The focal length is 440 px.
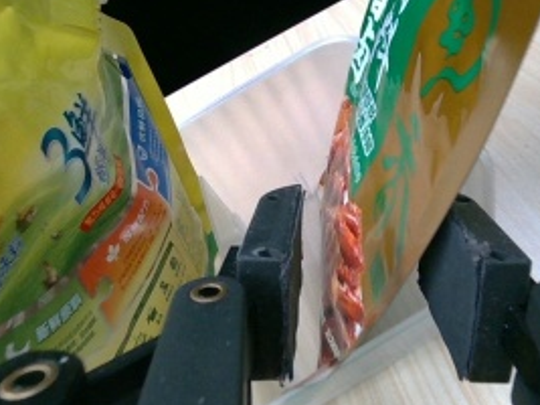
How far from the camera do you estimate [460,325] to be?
77 mm

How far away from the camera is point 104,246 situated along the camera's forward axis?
16.1 cm

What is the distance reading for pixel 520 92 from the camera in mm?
271

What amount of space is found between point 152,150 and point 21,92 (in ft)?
0.246

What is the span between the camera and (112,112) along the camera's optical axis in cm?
17.0

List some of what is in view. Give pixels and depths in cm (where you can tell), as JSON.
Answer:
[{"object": "yellow pouch", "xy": [23, 179], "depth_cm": 12.7}, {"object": "green bag", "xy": [415, 98]}]

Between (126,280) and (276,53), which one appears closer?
(126,280)

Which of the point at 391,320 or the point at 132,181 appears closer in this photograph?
the point at 132,181

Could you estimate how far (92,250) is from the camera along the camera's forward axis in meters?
0.155

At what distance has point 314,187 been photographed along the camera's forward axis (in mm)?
295

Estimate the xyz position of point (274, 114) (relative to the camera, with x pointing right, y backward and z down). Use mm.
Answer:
(3, -256, -51)

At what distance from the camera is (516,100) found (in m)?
0.270

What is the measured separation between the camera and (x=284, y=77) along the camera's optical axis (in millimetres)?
243

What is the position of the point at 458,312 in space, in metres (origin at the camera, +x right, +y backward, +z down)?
(0.034, -0.077, 0.020)

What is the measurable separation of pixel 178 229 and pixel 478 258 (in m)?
0.162

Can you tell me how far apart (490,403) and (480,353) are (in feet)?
0.474

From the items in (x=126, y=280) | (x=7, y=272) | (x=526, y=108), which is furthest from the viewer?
(x=526, y=108)

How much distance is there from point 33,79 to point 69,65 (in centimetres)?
1.7
